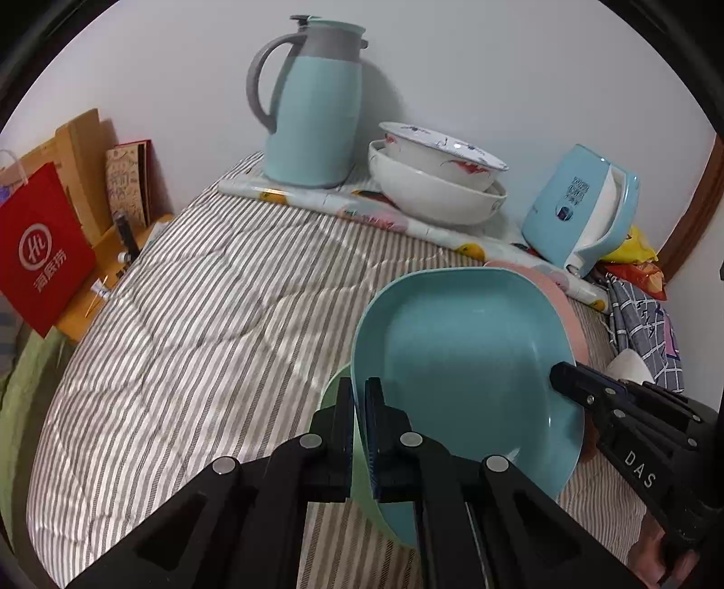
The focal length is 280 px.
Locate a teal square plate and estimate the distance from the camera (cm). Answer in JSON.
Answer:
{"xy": [466, 363], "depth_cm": 15.3}

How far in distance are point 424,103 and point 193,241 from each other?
0.387 meters

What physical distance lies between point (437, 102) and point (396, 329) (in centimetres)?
39.8

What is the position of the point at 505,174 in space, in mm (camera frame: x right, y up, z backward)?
(262, 250, -397)

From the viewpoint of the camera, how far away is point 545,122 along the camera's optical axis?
301mm

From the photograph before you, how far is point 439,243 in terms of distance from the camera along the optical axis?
311mm

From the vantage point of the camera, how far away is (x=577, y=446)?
0.112 m

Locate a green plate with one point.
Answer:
[329,393]

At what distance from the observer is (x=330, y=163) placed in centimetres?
33.2

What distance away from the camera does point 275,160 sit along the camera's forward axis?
31.9 centimetres

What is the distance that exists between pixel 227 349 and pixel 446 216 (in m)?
0.264

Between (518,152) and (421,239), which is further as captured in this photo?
(518,152)

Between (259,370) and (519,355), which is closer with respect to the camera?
(519,355)

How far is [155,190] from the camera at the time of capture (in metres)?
0.494

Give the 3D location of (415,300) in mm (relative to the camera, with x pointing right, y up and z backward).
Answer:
(33, 8, -156)

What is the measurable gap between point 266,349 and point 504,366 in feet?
0.555

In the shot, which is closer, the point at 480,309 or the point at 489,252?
the point at 480,309

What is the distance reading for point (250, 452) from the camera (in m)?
0.157

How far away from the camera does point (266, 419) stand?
6.82 inches
